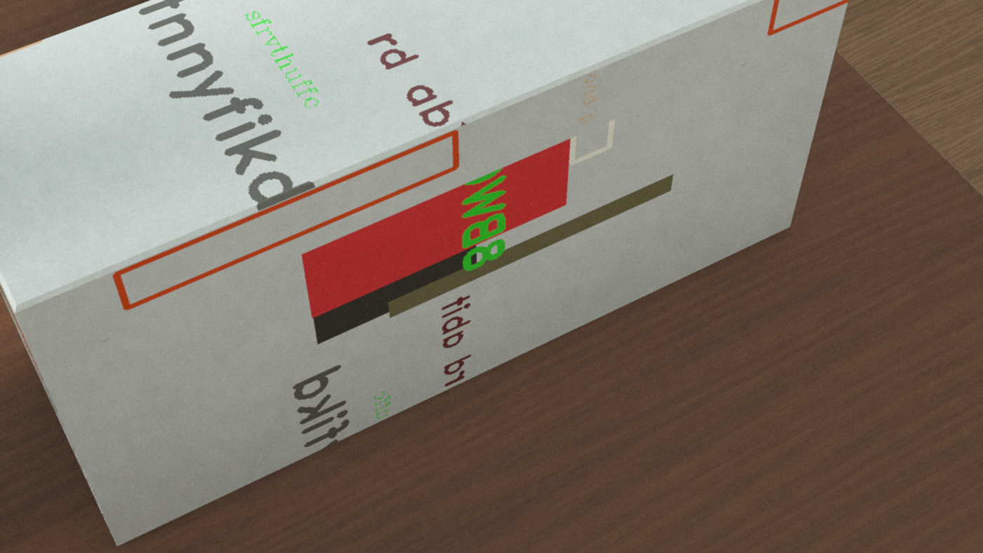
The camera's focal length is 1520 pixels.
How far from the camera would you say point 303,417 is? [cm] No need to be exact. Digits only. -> 33
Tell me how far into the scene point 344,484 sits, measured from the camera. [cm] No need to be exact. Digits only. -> 34
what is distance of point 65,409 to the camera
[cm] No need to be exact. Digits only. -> 29
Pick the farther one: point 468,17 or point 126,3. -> point 126,3
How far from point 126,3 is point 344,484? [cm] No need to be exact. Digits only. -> 17
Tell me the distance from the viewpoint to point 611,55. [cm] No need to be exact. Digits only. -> 29
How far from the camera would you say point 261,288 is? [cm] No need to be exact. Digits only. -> 29
